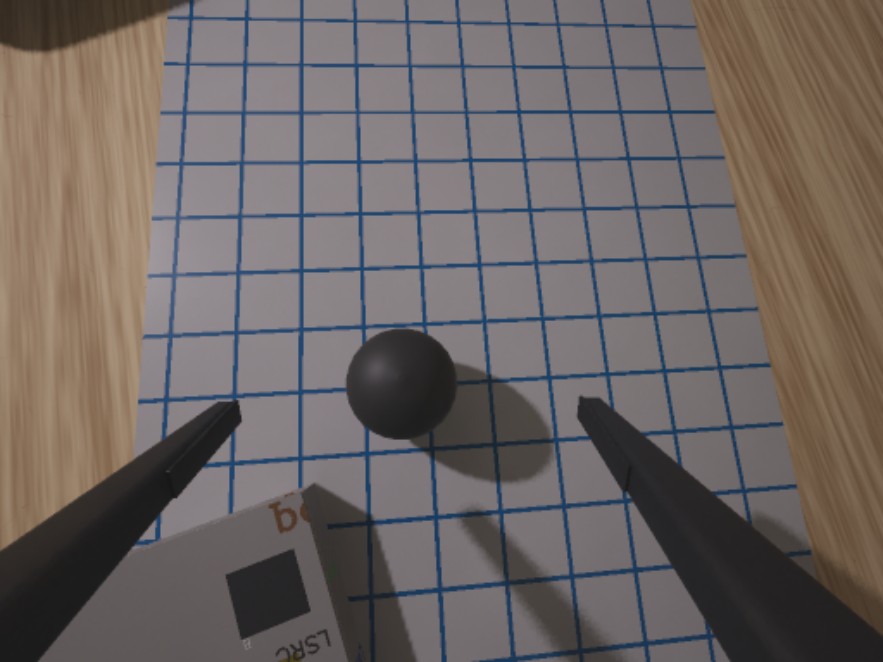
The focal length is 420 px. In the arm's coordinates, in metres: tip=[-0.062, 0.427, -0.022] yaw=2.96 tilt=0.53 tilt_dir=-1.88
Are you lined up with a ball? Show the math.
Ball: pixel (400, 383)
Where the gripper would land: (409, 409)
Gap right in the picture ≈ -0.004 m
Gap up in the picture ≈ 0.009 m
Picture right, in the arm's axes = (cos(yaw), sin(yaw)) = (cos(2.96), sin(2.96)) = (-0.984, 0.181)
Picture up, in the arm's axes = (-sin(yaw), cos(yaw)) = (-0.181, -0.984)
Move = gap right × picture right + gap up × picture up = -0.004 × (-0.984, 0.181) + 0.009 × (-0.181, -0.984) = (0.002, -0.010) m
Target = tip + move = (-0.062, 0.427) + (0.002, -0.010) = (-0.060, 0.417) m
Length of the move = √(0.002² + (-0.010)²) = 0.010 m
Lined up (within 0.02 m)? 0.010 < 0.02, so yes
